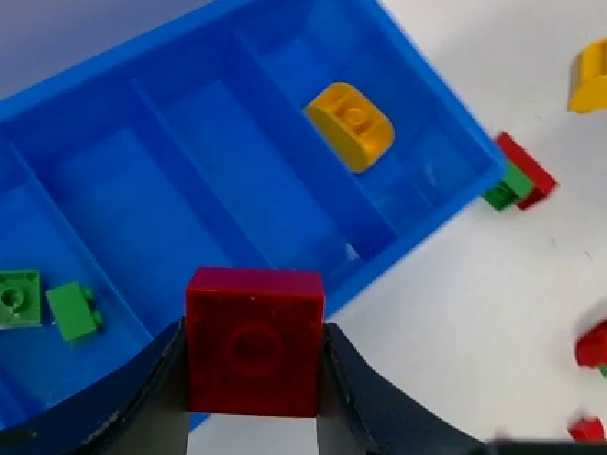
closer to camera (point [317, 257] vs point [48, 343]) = point [48, 343]
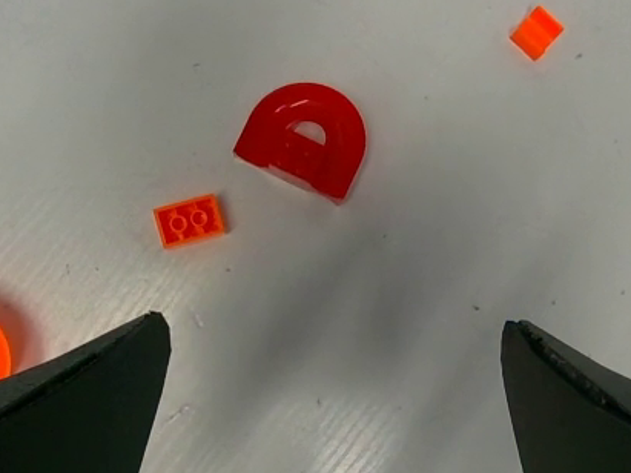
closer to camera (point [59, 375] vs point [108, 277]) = point [59, 375]
